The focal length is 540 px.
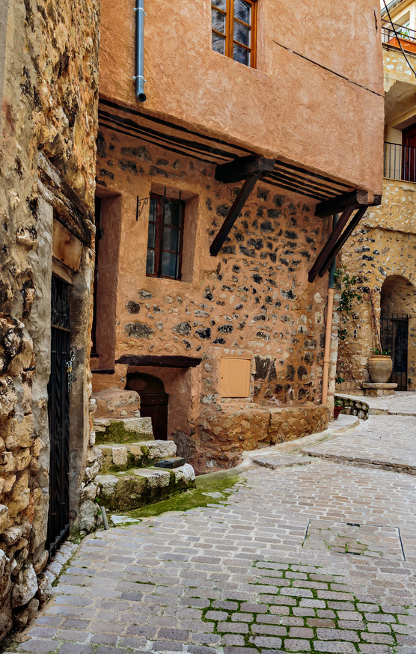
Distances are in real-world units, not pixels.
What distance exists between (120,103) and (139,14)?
2.87 ft

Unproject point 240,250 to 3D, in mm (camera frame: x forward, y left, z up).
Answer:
(7709, -467, 1099)

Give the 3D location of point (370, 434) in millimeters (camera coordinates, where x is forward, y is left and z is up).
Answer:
(8992, -2745, -1812)

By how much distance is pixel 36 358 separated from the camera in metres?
2.65

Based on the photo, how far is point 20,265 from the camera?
2411 millimetres

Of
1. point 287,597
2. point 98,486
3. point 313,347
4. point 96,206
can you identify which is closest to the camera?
point 287,597

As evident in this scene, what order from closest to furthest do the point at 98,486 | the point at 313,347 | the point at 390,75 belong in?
the point at 98,486, the point at 313,347, the point at 390,75

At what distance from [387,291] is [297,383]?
881 centimetres

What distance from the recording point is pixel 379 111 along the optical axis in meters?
8.09

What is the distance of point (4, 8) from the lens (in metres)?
2.22

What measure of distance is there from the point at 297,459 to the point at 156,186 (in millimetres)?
3992

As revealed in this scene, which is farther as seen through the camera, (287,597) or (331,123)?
(331,123)

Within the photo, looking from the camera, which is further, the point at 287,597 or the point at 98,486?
the point at 98,486

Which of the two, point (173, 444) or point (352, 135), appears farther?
point (352, 135)

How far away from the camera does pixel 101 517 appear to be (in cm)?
390

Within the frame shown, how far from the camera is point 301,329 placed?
8582 millimetres

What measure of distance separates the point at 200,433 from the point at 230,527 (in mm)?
3195

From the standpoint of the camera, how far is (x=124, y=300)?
650 cm

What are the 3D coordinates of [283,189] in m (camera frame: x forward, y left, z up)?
(7.99, -1.12, 2.04)

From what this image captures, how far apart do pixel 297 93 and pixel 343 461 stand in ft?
15.9

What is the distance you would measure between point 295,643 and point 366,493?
317cm

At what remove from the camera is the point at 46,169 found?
9.21 ft

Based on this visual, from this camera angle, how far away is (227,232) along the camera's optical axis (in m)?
7.19
